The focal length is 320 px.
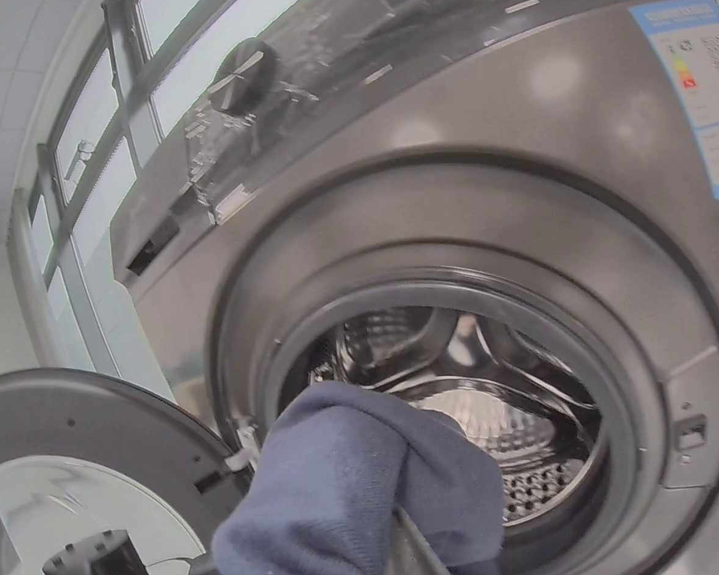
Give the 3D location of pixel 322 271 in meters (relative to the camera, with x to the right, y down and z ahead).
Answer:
(-0.026, -0.012, 0.225)

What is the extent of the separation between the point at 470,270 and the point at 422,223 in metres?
0.039

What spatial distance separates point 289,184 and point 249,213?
42 mm

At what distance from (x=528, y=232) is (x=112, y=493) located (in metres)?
0.395

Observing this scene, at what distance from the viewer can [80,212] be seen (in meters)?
1.859

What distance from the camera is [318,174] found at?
0.199 m

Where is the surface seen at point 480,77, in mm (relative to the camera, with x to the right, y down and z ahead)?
(63, -113, 147)

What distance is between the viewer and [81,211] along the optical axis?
185.2 centimetres

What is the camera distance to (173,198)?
0.252m

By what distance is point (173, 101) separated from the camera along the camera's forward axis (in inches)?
51.30

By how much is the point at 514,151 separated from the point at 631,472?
0.212 metres

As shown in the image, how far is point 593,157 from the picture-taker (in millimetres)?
133

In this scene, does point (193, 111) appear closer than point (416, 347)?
Yes

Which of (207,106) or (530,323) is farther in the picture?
(207,106)

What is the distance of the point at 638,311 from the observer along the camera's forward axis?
0.455 feet

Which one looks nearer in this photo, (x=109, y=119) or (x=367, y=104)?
(x=367, y=104)

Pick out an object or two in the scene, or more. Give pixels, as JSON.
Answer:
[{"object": "garment", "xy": [319, 547]}]

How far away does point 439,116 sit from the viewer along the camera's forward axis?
161 mm
